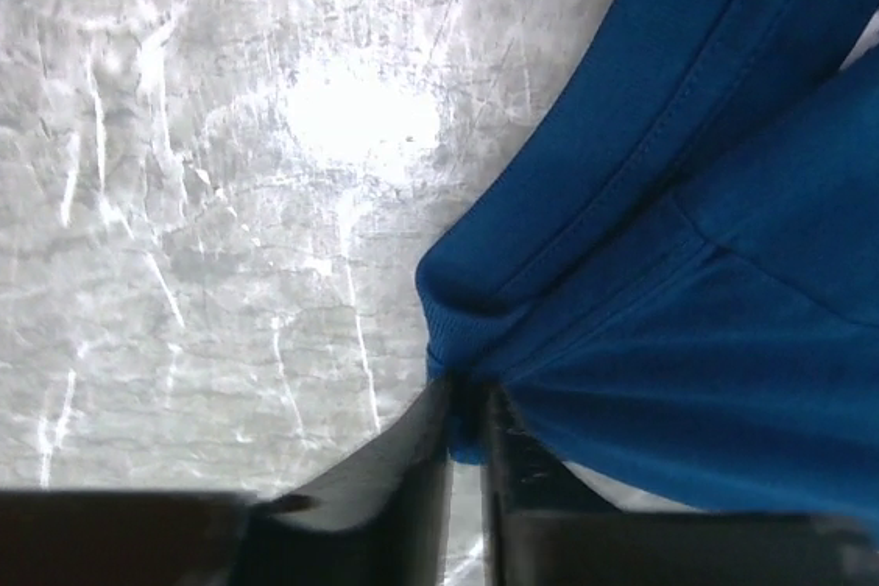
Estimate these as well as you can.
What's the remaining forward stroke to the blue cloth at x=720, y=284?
Close to 0.3 in.
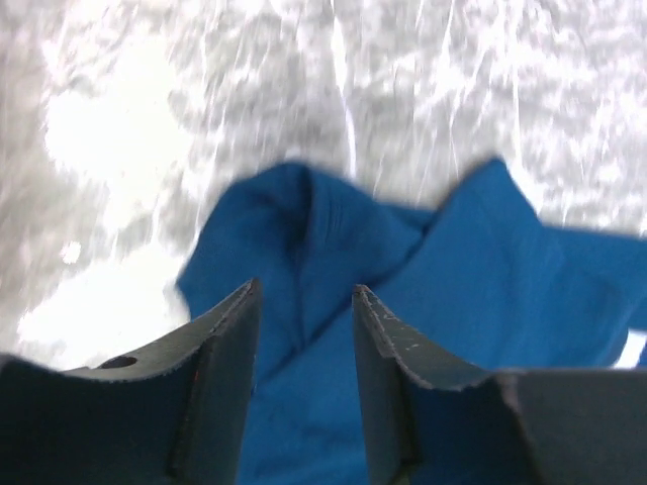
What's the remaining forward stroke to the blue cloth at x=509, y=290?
Close to 2.4 in.
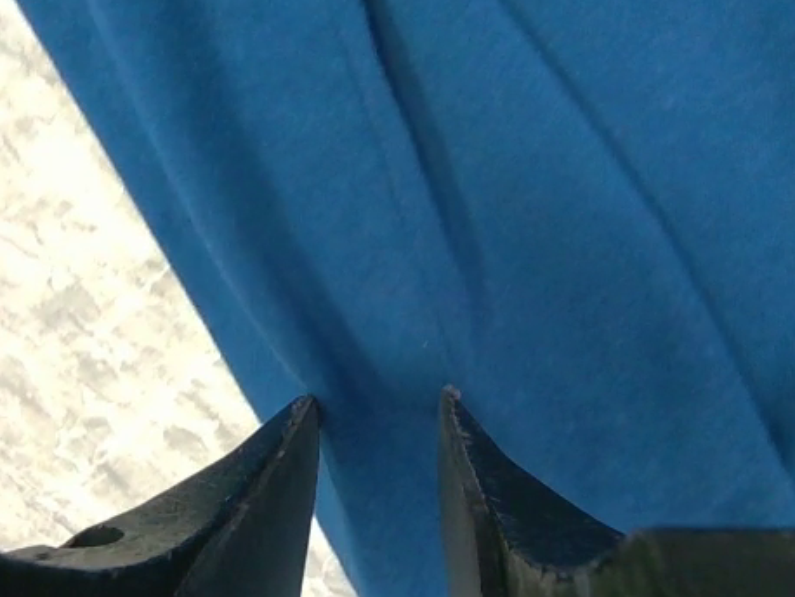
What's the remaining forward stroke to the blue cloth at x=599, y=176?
Close to 1.0 in.
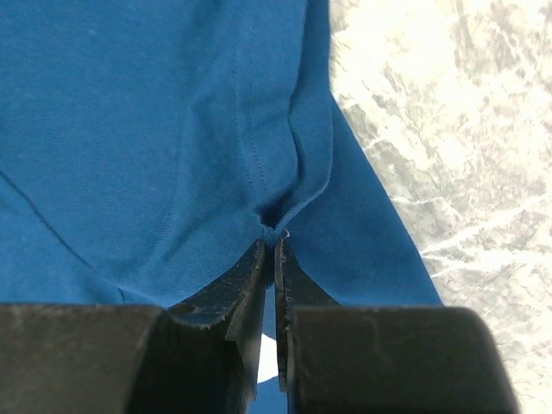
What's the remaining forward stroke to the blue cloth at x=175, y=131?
Close to 2.2 in.
